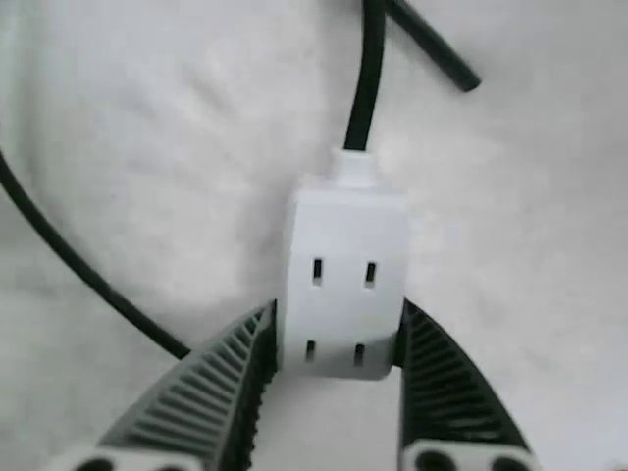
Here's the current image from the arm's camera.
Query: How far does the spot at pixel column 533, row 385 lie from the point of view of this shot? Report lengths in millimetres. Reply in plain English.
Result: From where the picture was taken, the spot at pixel column 533, row 385 is about 159 mm away.
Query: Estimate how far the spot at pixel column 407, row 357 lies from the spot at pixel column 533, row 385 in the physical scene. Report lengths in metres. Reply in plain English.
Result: As the crow flies, the spot at pixel column 533, row 385 to the spot at pixel column 407, row 357 is 0.084 m.
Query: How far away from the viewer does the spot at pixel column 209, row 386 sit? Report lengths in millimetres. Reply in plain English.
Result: The spot at pixel column 209, row 386 appears at a camera distance of 94 mm.
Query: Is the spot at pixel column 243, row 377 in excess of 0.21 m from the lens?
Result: No.
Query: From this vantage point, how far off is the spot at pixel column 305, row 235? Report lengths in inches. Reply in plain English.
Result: The spot at pixel column 305, row 235 sits 4.3 in from the camera.
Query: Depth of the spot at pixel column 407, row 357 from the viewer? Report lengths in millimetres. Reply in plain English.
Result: The spot at pixel column 407, row 357 sits 103 mm from the camera.
